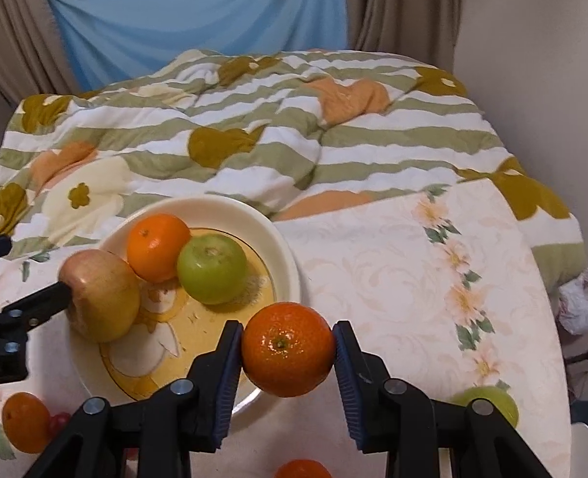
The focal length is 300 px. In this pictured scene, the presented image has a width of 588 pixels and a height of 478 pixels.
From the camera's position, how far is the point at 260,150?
20.33 inches

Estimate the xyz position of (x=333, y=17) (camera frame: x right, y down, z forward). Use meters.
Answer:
(0.183, -0.992, 1.058)

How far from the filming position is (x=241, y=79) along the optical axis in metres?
0.855

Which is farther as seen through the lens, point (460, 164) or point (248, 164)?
point (460, 164)

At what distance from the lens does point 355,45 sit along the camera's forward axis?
1.083 metres

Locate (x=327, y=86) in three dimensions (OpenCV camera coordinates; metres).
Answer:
(0.088, -0.399, 0.705)

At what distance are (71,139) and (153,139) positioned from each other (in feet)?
0.929

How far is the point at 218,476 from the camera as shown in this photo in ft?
0.496

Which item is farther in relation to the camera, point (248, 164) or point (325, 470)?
point (248, 164)

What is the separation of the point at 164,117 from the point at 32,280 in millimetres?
579

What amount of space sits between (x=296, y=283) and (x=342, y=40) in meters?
1.365

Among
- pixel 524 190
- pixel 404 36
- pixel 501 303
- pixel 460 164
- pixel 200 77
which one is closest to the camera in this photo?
pixel 501 303

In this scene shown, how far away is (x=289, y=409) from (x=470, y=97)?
3.924ft

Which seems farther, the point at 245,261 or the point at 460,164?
the point at 460,164

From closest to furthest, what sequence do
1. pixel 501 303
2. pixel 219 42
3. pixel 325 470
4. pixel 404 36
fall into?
pixel 325 470
pixel 501 303
pixel 404 36
pixel 219 42

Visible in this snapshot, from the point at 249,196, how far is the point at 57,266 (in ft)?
1.002

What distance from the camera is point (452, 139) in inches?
23.58

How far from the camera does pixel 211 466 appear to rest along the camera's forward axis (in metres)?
0.155

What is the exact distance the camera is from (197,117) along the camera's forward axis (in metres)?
0.759

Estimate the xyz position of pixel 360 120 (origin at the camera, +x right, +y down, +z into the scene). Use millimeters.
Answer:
(165, -291, 683)

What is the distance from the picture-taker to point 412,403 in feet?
0.204

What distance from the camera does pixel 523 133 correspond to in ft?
2.157

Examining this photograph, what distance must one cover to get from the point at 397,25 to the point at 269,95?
0.730 meters
